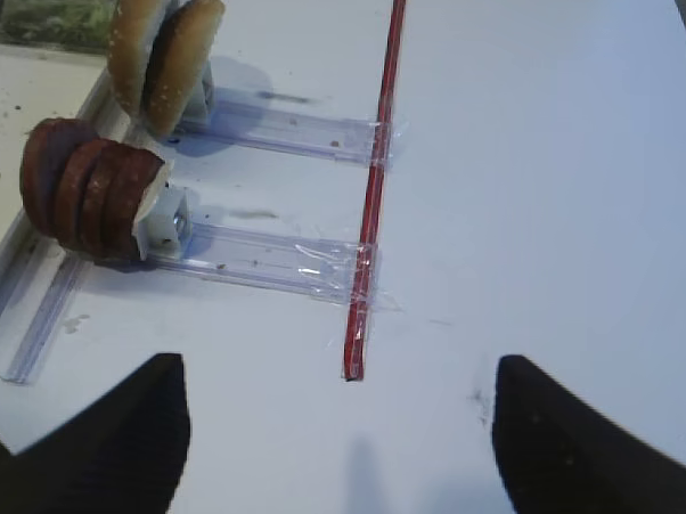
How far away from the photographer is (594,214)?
0.379 meters

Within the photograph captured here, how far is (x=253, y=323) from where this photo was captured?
0.313 meters

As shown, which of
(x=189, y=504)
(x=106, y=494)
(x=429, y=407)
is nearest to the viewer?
(x=106, y=494)

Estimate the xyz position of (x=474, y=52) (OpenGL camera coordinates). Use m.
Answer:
(0.110, 0.171, -0.465)

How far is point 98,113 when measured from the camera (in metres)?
0.379

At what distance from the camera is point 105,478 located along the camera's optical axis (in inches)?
3.27

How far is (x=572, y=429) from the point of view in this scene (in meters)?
0.087

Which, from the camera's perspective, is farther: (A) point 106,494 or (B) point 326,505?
(B) point 326,505

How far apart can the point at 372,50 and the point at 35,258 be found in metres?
0.295

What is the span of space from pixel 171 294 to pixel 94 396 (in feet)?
0.215

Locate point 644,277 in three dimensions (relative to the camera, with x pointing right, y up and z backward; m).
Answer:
(0.190, -0.013, -0.354)

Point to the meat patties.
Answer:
[78, 204]

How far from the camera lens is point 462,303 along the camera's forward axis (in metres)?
0.332

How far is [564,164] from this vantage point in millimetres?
403

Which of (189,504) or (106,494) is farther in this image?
(189,504)

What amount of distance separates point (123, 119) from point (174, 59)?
0.094m

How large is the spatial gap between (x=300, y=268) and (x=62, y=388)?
139 mm

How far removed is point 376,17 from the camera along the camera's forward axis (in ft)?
1.574
